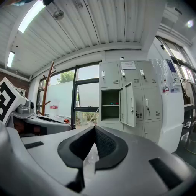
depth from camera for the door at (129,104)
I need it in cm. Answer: 53.5 centimetres
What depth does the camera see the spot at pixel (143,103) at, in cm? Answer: 63.9 centimetres
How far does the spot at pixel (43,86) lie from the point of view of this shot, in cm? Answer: 234.5 centimetres
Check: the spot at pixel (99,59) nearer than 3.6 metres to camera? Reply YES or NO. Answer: YES
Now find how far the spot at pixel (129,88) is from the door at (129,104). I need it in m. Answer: 0.156 metres
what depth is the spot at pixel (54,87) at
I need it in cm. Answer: 207.0 centimetres
